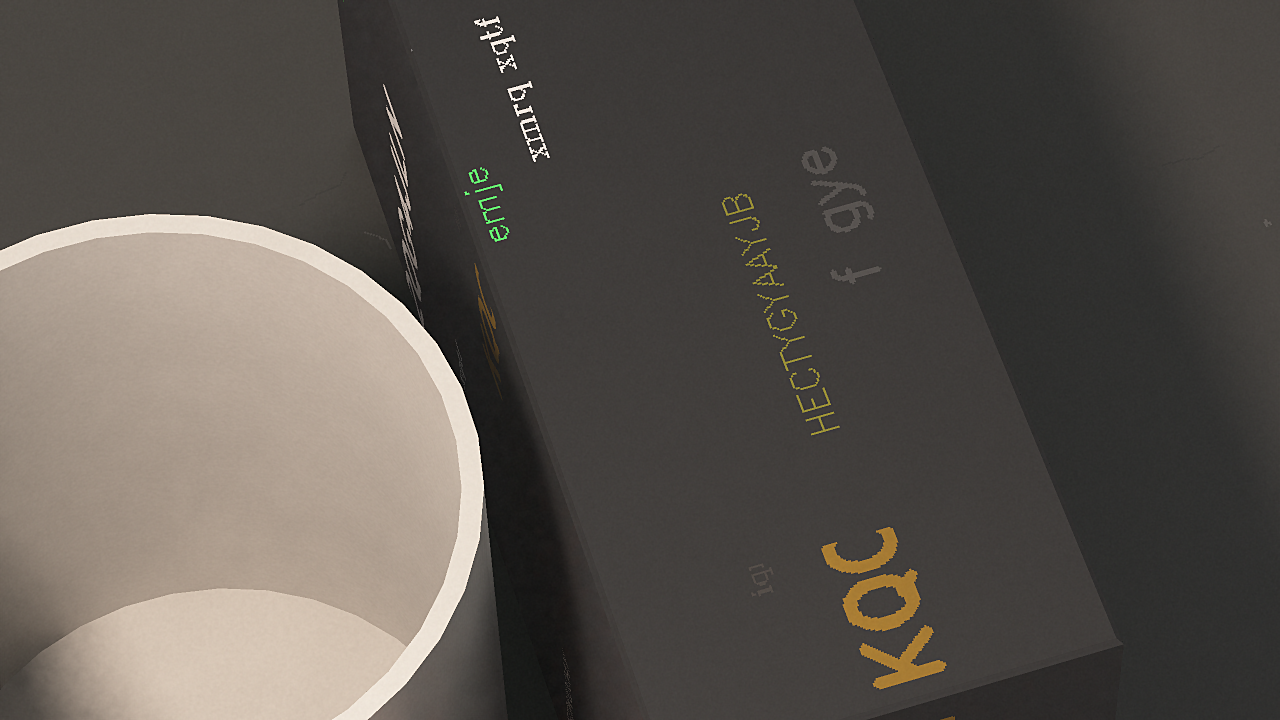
> depth of the spot at (631, 460)
around 71.2 centimetres
> Under 110 centimetres from the camera, the spot at (857, 644)?
yes
> i need the depth for the spot at (690, 98)
around 74.3 centimetres
> Find the depth of the spot at (5, 243).
around 84.7 centimetres
